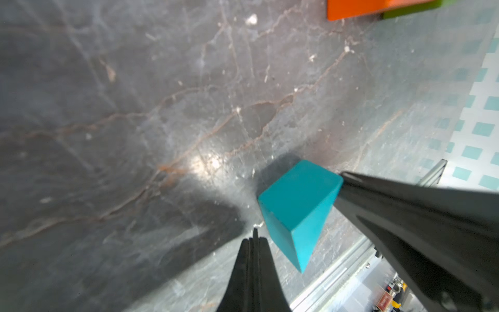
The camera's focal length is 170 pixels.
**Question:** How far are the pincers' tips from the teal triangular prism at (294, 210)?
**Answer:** Approx. 3.1 centimeters

